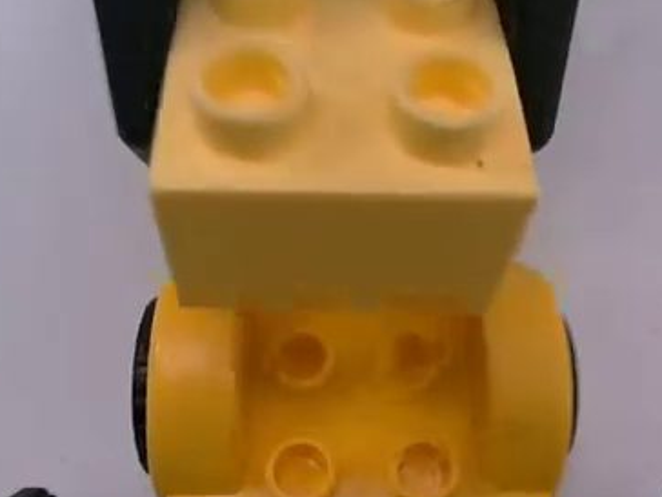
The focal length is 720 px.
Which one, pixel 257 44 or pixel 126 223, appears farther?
pixel 126 223

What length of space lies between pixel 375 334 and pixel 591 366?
0.054 meters

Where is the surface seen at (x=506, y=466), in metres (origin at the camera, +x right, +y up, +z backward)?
(0.022, -0.027, -0.086)

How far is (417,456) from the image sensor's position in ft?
0.293

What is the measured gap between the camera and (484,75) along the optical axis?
0.063 m

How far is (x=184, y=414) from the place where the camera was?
8.5cm

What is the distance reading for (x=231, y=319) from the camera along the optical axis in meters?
0.090

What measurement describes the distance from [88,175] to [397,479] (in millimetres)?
95

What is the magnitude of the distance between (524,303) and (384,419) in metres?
0.023

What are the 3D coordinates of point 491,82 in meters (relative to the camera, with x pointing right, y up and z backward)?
(0.014, 0.015, -0.063)

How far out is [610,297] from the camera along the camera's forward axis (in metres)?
0.136

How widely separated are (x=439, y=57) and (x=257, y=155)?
0.062 feet

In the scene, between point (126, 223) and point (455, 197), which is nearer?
point (455, 197)

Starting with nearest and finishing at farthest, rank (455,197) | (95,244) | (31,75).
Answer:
(455,197) < (95,244) < (31,75)

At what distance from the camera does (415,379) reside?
0.094 m

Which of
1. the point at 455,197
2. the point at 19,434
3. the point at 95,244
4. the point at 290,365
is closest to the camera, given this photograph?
the point at 455,197

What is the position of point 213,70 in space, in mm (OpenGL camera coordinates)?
(-10, 15, -62)

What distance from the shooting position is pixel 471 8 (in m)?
0.070

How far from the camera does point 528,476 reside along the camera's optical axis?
0.086 meters

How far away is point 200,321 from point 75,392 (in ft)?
0.152

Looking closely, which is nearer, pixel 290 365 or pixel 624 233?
pixel 290 365

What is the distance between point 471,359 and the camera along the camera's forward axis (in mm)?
91

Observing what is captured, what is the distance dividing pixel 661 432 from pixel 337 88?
0.306ft
